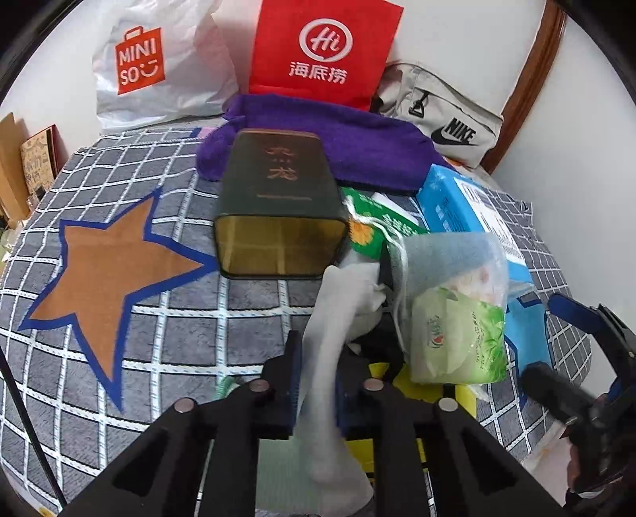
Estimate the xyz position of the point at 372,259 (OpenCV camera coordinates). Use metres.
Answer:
(0.036, -0.010, 0.148)

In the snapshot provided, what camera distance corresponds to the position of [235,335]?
0.15 meters

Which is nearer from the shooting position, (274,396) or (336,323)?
(274,396)

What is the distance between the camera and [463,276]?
0.15 m

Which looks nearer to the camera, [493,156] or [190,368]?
[190,368]

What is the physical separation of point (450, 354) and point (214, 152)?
0.815 feet

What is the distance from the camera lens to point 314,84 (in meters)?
0.33

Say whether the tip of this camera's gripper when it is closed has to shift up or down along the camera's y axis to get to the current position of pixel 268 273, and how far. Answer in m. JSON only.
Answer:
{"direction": "up", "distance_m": 0.037}

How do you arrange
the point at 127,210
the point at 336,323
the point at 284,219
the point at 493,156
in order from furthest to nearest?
the point at 493,156
the point at 127,210
the point at 284,219
the point at 336,323

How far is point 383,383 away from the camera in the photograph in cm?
7.9

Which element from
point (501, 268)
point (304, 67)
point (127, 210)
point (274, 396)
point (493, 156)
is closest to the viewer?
point (274, 396)

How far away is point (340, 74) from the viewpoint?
0.31 meters

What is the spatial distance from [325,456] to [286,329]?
0.09 metres

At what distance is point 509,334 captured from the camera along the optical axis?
198 millimetres

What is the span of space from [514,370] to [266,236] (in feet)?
0.88

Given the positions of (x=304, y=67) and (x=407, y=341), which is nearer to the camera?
(x=407, y=341)

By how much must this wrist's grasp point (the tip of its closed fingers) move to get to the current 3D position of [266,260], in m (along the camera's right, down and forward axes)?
(-0.031, -0.045, 0.029)

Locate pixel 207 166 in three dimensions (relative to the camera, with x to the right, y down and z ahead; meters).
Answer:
(-0.104, -0.108, 0.206)

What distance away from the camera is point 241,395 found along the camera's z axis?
7.2cm

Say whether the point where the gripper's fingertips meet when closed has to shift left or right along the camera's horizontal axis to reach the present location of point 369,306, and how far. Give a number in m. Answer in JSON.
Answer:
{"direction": "right", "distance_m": 0.029}

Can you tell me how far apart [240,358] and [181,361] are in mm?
38

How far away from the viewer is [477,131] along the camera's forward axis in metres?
0.39

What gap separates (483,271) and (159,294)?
9.31 inches

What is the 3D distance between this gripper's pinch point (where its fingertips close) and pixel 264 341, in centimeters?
3.6

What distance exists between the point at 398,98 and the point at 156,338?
53.0 centimetres

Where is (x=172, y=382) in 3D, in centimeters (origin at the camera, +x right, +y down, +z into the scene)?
(-8.4, 6.3, 11.8)

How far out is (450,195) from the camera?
217 millimetres
